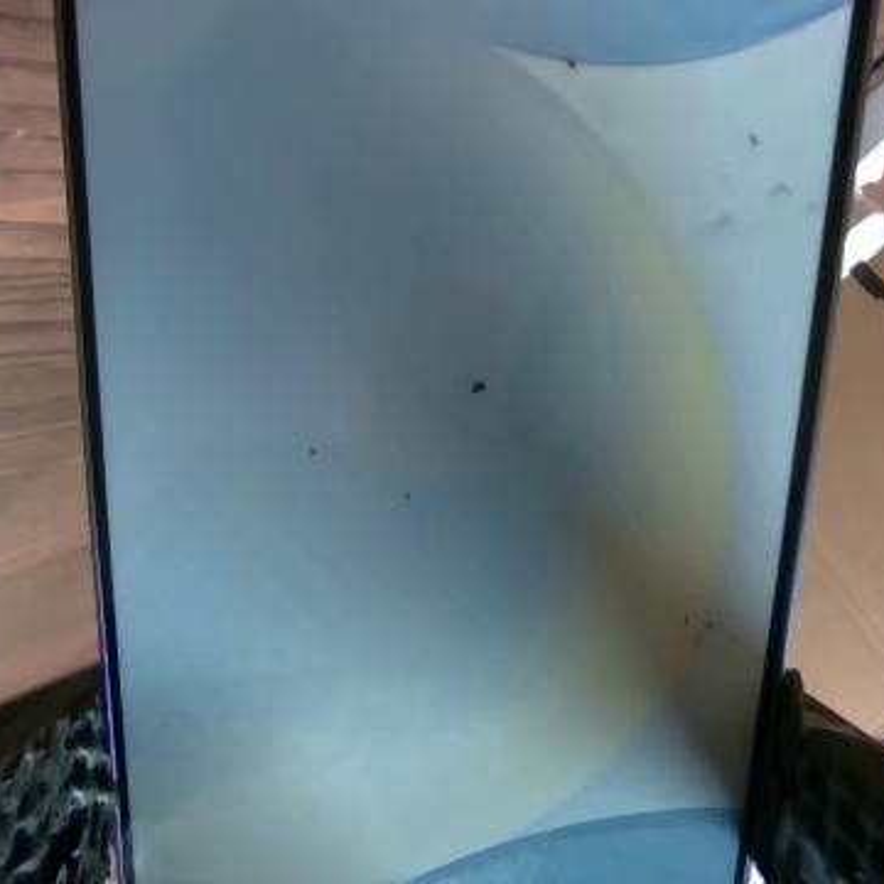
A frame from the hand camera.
Q1. Fingertips: closer than 4 inches to the phone near 462,217? Return JSON.
A1. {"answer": true}

